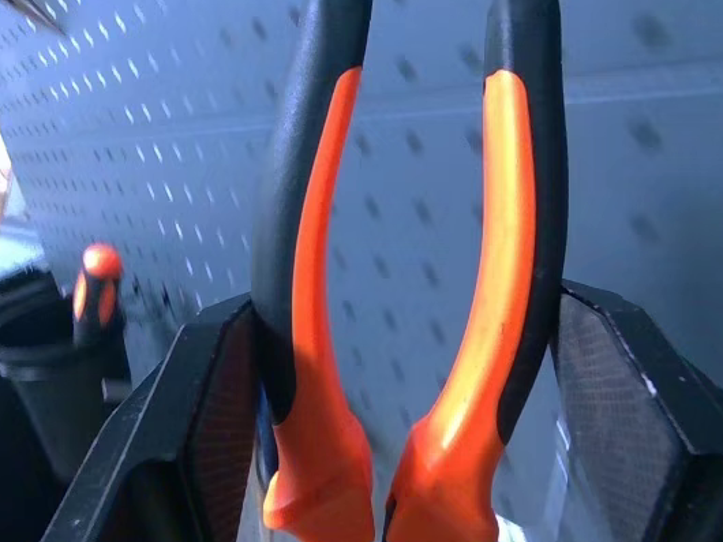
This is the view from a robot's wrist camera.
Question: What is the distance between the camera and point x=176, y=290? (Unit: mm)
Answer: Roughly 347 mm

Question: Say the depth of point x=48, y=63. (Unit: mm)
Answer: Roughly 354 mm

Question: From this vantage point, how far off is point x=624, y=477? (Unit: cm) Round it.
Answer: Roughly 7 cm

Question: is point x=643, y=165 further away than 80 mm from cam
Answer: Yes

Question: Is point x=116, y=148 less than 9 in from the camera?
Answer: No

